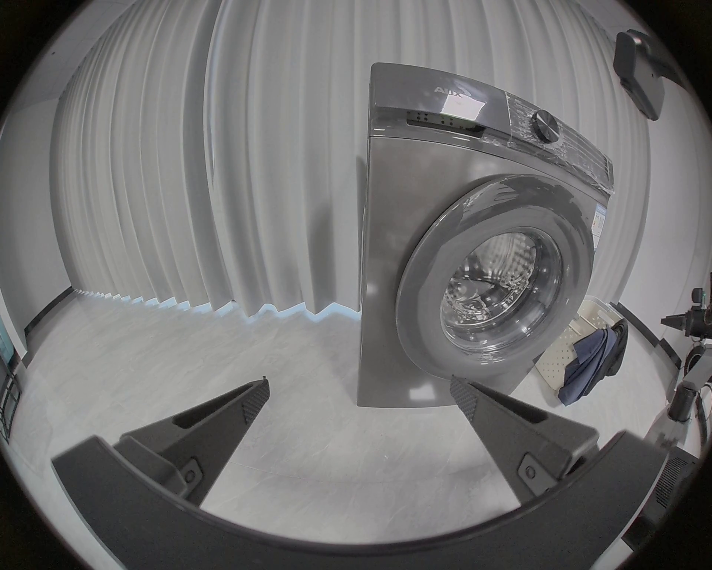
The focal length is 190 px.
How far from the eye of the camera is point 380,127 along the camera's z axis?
224mm

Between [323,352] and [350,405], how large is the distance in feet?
0.88

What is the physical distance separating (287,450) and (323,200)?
909 mm

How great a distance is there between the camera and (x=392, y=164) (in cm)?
25.1

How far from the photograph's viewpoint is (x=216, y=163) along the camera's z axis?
24.40 inches

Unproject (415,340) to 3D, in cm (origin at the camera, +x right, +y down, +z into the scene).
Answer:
(12.0, 11.2, 36.9)

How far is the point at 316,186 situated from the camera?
72.5 cm

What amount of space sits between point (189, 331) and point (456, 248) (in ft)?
4.08

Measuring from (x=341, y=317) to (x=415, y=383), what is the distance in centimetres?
59.4

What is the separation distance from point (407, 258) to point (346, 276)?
2.041 feet

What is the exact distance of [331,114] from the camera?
0.59 meters

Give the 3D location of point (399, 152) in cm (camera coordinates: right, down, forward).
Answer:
(6.3, -18.9, 24.0)

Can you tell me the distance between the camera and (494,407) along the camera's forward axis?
6.0 cm

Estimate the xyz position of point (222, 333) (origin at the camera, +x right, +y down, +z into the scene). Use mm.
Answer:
(-685, 252, 860)

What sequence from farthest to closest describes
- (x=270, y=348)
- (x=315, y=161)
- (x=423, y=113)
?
(x=270, y=348)
(x=315, y=161)
(x=423, y=113)

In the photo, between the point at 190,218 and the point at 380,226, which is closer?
the point at 380,226

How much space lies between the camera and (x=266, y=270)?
3.055 ft

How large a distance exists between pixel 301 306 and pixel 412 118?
3.395 ft

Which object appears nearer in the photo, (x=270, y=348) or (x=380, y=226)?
(x=380, y=226)

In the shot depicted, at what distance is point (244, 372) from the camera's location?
0.68 metres

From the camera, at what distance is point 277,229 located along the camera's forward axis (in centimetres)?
83.2

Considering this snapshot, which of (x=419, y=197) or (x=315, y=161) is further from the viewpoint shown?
(x=315, y=161)

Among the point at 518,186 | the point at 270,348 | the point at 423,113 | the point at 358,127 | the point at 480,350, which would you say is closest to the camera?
the point at 423,113
